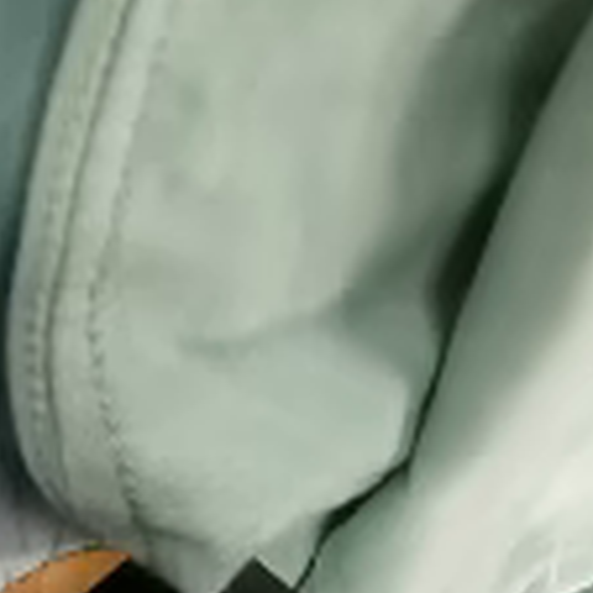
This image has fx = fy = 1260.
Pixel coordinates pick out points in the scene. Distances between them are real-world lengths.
Operator: How far is pixel (x=296, y=55) to pixel (x=7, y=417)?
Robot: 0.050 metres.
Operator: Estimate the distance between the camera and pixel (x=7, y=417).
Robot: 0.137 metres.
Operator: How far does pixel (x=186, y=160) lie from the point of view of this shot?
Robot: 0.132 metres.
